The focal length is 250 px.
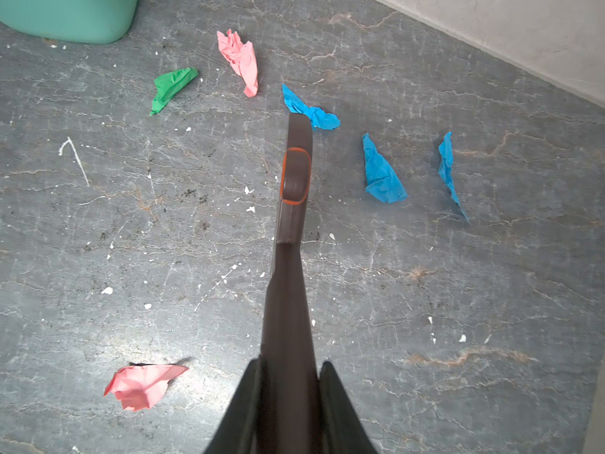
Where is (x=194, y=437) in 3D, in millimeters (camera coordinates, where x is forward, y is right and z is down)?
(288, -126, 230)

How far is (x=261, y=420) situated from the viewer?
7.1 centimetres

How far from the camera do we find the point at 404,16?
0.39m

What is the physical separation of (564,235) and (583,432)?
9.11 inches

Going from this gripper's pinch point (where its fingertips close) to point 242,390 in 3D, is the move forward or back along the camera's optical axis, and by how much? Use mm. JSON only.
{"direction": "back", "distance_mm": 19}

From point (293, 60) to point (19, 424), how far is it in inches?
21.29

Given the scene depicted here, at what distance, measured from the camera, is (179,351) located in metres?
0.30

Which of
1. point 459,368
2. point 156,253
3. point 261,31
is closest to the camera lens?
point 156,253

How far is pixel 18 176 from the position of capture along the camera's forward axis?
305 mm

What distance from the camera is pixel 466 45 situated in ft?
1.30

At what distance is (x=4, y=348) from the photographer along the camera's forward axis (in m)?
0.28

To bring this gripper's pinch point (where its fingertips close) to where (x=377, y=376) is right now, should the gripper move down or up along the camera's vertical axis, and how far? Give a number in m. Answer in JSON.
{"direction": "down", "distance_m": 0.123}

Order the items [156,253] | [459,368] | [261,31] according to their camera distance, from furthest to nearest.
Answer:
1. [261,31]
2. [459,368]
3. [156,253]

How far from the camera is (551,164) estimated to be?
38.4cm

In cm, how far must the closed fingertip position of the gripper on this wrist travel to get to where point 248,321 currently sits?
23.3

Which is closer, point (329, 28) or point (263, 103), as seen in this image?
point (263, 103)

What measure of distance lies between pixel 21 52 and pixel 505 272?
0.71 m

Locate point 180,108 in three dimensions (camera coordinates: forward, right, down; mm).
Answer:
(338, -167, -151)

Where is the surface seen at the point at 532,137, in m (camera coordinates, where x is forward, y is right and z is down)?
(0.386, 0.332, -0.121)

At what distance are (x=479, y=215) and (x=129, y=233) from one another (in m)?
0.47

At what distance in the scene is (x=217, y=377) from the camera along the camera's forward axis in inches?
11.78

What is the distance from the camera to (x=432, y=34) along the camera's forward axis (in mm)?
393

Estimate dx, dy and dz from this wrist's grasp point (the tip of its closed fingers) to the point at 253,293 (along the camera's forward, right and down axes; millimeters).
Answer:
(222, -57, 27)

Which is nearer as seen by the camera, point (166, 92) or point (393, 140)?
point (166, 92)

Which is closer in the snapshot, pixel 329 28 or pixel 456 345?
pixel 456 345

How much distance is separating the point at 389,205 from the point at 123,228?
34.7 centimetres

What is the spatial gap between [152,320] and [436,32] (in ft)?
1.80
